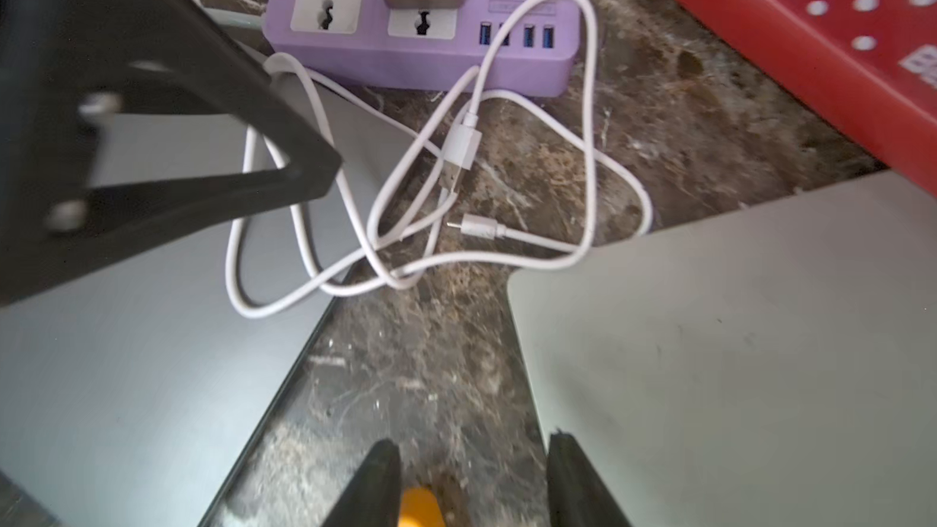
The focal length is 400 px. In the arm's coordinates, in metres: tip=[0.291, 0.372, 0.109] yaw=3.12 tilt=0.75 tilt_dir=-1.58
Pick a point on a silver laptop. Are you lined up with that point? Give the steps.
Silver laptop: pixel (777, 364)
Spot straight below the gripper: (477, 407)
Gap right in the picture: about 0.132 m
Gap up in the picture: about 0.020 m
Picture right, in the arm's axes = (cos(yaw), sin(yaw)) = (cos(3.12), sin(3.12)) = (-1.000, 0.022)
Picture up, in the arm's axes = (-sin(yaw), cos(yaw)) = (-0.022, -1.000)
Move = gap right * picture right + gap up * picture up = 0.132 * (-1.000, 0.022) + 0.020 * (-0.022, -1.000) = (-0.132, -0.017) m
New position = tip + move = (0.291, 0.372) + (-0.132, -0.017) = (0.159, 0.355) m
Distance to move = sqrt((-0.132)^2 + (-0.017)^2) = 0.133 m
Lined up (within 0.02 m)? 0.133 >= 0.02, so no
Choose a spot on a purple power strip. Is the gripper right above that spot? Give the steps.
Purple power strip: pixel (366, 56)
Spot straight below the gripper: (477, 407)
Gap right in the picture: about -0.057 m
Gap up in the picture: about 0.157 m
Picture right, in the arm's axes = (cos(yaw), sin(yaw)) = (cos(3.12), sin(3.12)) = (-1.000, 0.022)
Picture up, in the arm's axes = (-sin(yaw), cos(yaw)) = (-0.022, -1.000)
Move = gap right * picture right + gap up * picture up = -0.057 * (-1.000, 0.022) + 0.157 * (-0.022, -1.000) = (0.054, -0.158) m
New position = tip + move = (0.291, 0.372) + (0.054, -0.158) = (0.345, 0.214) m
Distance to move = sqrt(0.054^2 + (-0.158)^2) = 0.167 m
Lined up (within 0.02 m)? 0.167 >= 0.02, so no
